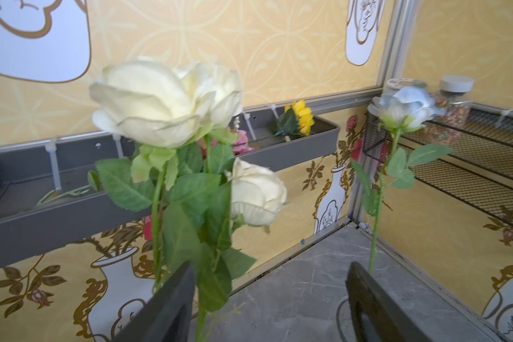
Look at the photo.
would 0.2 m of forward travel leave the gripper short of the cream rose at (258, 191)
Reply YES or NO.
NO
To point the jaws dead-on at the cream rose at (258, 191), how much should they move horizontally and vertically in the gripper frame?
left: 0.008 m; down: 0.035 m
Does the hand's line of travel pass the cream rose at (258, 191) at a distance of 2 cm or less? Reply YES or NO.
NO
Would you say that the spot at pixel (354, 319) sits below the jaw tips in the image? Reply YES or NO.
YES
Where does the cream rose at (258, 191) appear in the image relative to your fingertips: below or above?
above
